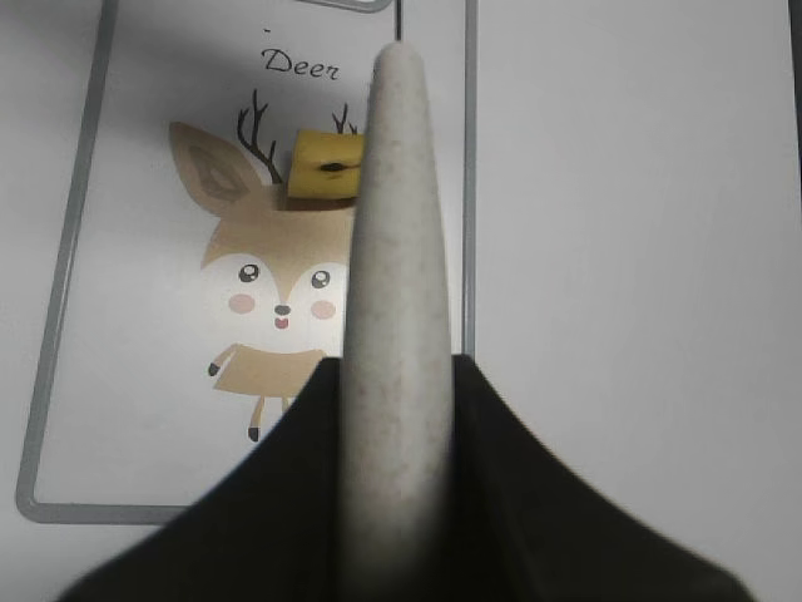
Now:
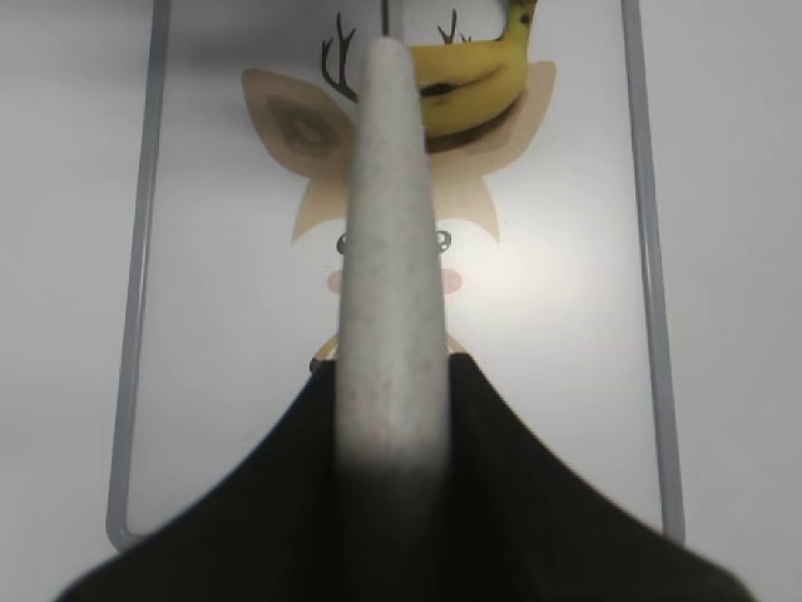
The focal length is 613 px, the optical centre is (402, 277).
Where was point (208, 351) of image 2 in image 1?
[120, 352]
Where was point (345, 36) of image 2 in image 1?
[259, 109]
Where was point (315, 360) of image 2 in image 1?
[213, 365]
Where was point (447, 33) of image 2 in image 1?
[340, 121]
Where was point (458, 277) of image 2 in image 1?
[332, 308]
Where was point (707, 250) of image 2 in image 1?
[506, 304]
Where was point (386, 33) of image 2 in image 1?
[292, 112]
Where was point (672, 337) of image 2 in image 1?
hidden
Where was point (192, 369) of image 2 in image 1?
[104, 366]
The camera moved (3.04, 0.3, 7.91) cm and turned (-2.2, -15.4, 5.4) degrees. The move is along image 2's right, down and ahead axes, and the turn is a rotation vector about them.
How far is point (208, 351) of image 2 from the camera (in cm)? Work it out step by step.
Same point in image 1: (120, 352)
Lens distortion: small
Without the rotation = (120, 352) rotated by (2.2, 15.4, -5.4) degrees = (308, 340)
Shift in x = 308 − 208 = 100 px
Pixels from centre = 308 − 402 = -94 px
Depth = (focal length × move right − pixels from centre × move ahead) ÷ shift = (613 × 3.04 − (-94) × 7.91) ÷ 100 = (1863.52 − (-743.54)) ÷ 100 = 2607.06 ÷ 100 = 26.1 cm
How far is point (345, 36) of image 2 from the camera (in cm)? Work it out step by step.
Same point in image 1: (259, 109)
Lens distortion: small
Without the rotation = (259, 109) rotated by (2.2, 15.4, -5.4) degrees = (410, 95)
Shift in x = 410 − 345 = 65 px
Pixels from centre = 410 − 402 = 8 px
Depth = (focal length × move right − pixels from centre × move ahead) ÷ shift = (613 × 3.04 − 8 × 7.91) ÷ 65 = (1863.52 − 63.28) ÷ 65 = 1800.24 ÷ 65 = 27.7 cm
